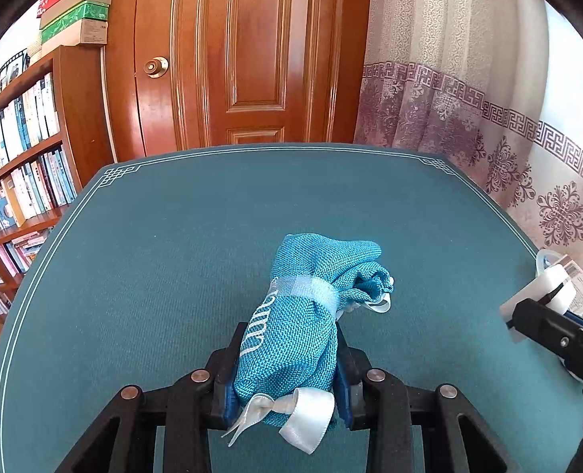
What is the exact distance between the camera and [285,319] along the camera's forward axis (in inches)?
3.44

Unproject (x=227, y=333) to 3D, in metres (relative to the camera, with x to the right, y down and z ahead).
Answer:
(-0.045, 0.067, 0.158)

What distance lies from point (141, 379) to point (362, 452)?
0.492ft

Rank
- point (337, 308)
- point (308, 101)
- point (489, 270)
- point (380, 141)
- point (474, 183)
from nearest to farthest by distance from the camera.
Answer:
point (337, 308) → point (489, 270) → point (474, 183) → point (380, 141) → point (308, 101)

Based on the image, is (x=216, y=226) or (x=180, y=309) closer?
(x=180, y=309)

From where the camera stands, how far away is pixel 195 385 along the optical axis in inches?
2.60

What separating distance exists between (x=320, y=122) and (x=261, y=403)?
33.56 inches

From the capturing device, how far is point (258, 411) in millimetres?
71

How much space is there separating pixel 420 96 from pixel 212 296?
1.760 feet

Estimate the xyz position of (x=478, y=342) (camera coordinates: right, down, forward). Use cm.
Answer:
(16.4, 8.6, 15.2)

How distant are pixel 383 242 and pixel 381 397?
19.9 centimetres

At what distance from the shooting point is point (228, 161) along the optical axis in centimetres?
37.3

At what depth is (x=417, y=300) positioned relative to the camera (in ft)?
0.615

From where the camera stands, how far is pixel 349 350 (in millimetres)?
90

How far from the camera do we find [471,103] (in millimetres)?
396

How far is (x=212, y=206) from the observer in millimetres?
275

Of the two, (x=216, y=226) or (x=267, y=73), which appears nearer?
(x=216, y=226)
